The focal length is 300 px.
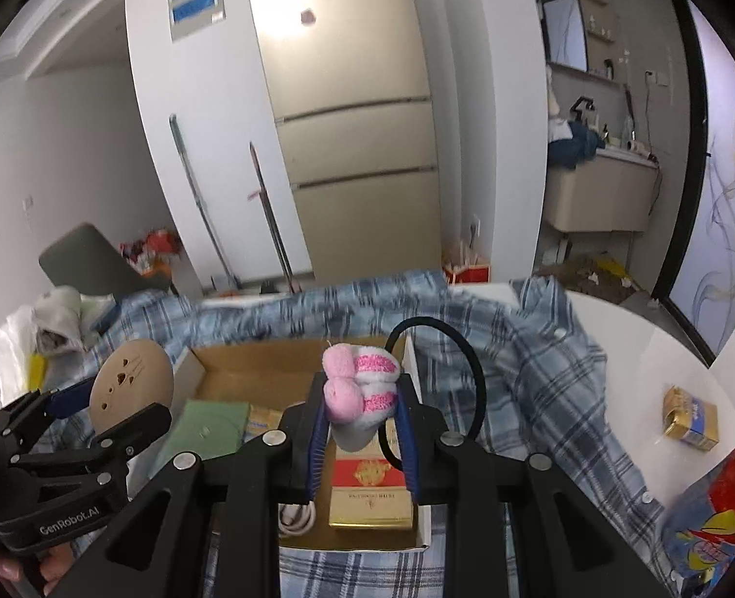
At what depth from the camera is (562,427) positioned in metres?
0.174

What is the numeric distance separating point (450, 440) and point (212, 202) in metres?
1.781

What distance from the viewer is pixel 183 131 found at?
3.971ft

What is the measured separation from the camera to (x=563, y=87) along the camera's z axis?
3.447 feet

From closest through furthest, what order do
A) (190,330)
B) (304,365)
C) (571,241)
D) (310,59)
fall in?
(304,365) → (190,330) → (310,59) → (571,241)

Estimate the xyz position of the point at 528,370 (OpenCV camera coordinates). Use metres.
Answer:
(0.137, 0.060, 0.223)

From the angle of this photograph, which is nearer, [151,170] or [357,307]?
[357,307]

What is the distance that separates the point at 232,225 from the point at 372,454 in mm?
1686

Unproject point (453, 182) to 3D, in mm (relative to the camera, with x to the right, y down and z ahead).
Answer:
(472, -633, 1497)

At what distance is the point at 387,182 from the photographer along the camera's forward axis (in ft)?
3.219

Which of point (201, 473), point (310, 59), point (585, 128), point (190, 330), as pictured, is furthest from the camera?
point (585, 128)

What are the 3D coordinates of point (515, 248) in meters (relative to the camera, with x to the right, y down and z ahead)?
(0.676, -0.230, 1.234)

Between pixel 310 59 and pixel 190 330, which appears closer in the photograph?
pixel 190 330

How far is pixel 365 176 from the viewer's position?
970 millimetres

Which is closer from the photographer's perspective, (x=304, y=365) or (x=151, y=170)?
(x=304, y=365)

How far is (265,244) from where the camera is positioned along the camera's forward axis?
1.674 m

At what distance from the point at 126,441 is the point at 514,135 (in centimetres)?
127.9

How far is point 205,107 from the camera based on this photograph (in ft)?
3.782

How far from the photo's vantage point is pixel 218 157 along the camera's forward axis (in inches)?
52.38

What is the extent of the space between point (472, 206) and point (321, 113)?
2.905 ft

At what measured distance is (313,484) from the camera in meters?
0.064

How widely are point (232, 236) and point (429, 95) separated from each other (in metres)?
1.337

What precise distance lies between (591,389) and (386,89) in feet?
3.139
